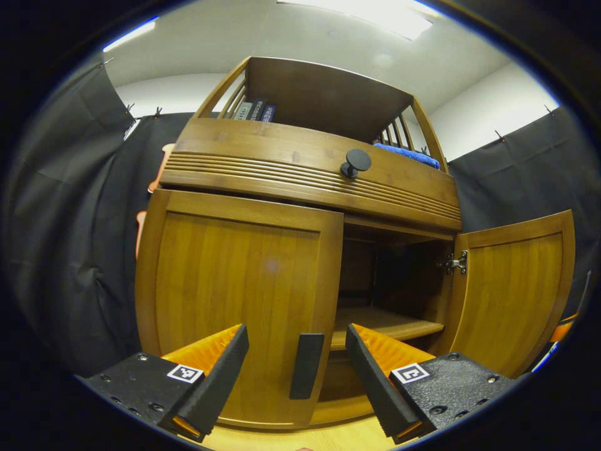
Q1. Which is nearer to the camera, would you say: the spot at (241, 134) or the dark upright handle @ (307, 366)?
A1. dark upright handle @ (307, 366)

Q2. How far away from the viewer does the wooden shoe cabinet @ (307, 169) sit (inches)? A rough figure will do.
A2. 10

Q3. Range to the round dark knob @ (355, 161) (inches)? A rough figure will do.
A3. 9

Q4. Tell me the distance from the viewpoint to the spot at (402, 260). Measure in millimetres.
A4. 486

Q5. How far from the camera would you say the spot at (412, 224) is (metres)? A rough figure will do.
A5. 0.30

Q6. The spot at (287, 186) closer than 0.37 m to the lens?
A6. Yes

